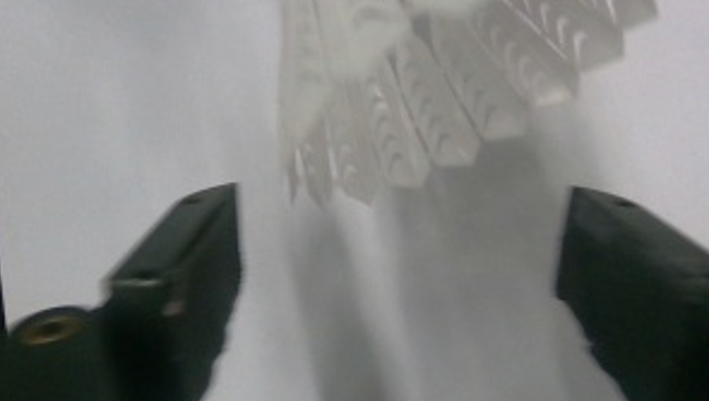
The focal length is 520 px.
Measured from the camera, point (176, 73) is 7.0 inches away.
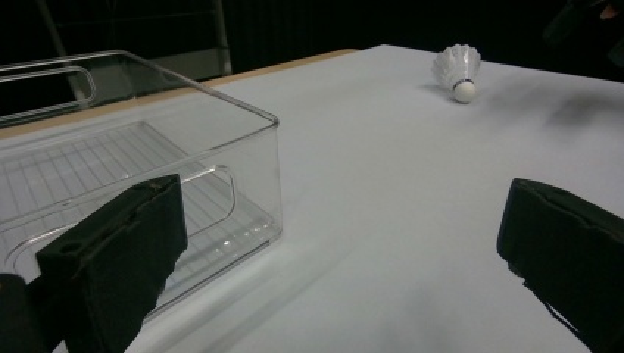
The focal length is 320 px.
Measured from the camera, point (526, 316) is 6.2 inches away.
